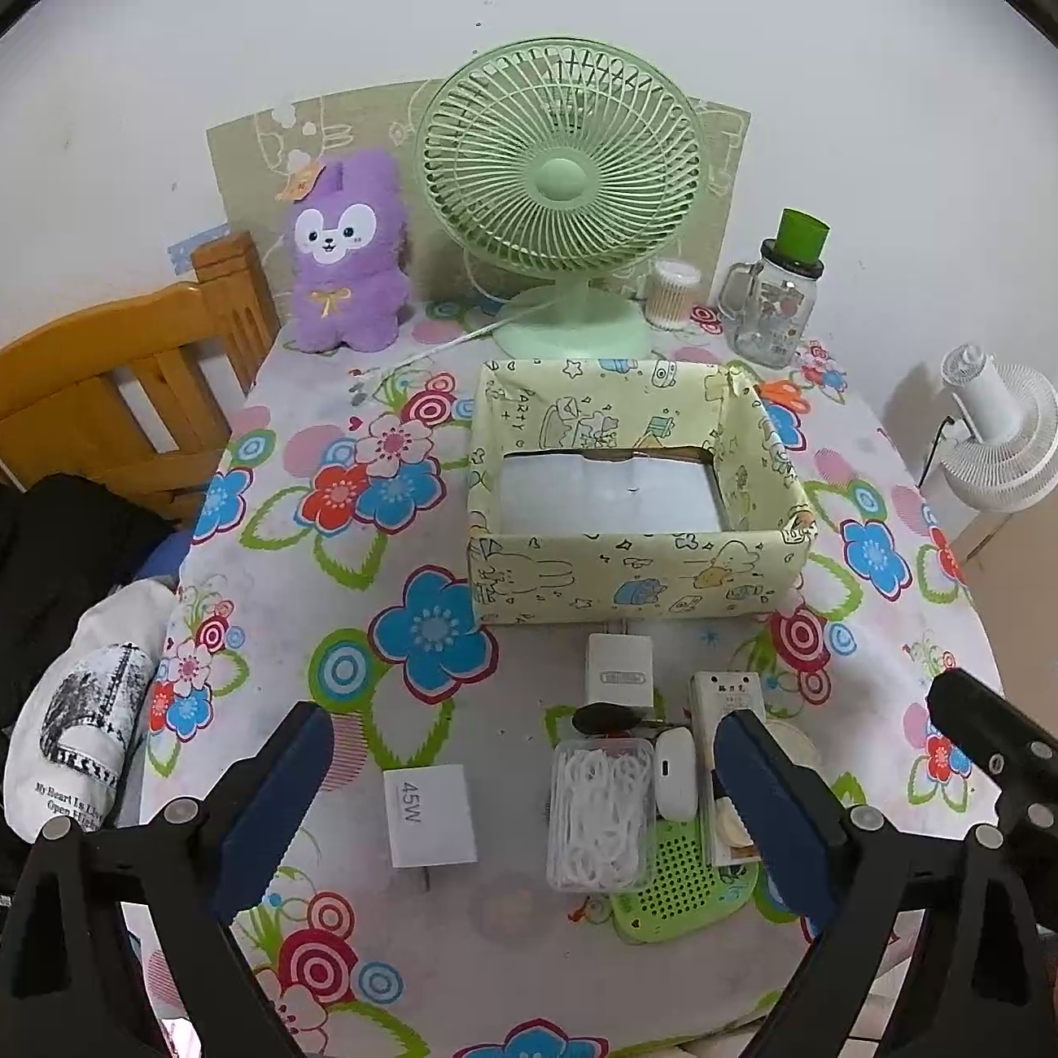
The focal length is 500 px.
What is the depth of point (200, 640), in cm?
31.0
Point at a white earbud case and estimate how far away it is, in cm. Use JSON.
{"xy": [675, 772], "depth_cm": 23.9}
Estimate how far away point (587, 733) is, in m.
0.29
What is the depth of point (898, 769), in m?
0.27
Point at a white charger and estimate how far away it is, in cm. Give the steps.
Location: (620, 668)
Edges: (585, 672), (653, 674)
Size in the image = sqrt((653 - 585)**2 + (674 - 672)**2) = 68 px
Actual size ~ 4.1 cm
Distance from the camera = focal length * actual size / size in the image = 500 * 4.1 / 68 = 30.1 cm
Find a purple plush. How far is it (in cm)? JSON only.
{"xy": [347, 252], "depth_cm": 40.1}
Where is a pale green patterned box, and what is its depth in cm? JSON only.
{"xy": [640, 496], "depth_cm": 37.7}
